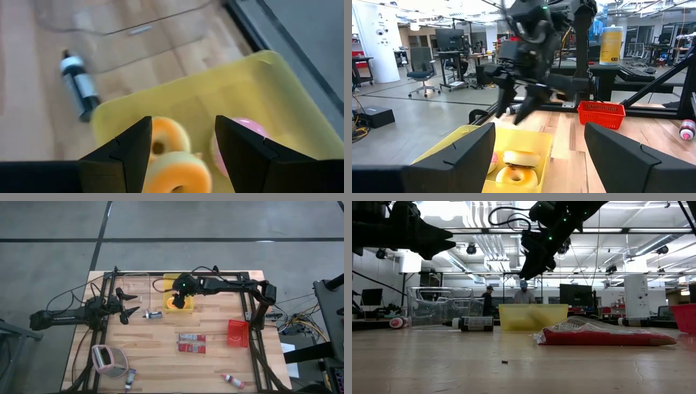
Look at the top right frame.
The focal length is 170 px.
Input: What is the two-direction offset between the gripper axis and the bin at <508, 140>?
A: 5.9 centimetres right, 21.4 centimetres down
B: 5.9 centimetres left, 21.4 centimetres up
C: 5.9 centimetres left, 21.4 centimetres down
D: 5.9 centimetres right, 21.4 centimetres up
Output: C
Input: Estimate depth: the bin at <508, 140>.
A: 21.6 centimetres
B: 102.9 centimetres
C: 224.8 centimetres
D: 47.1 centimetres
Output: D
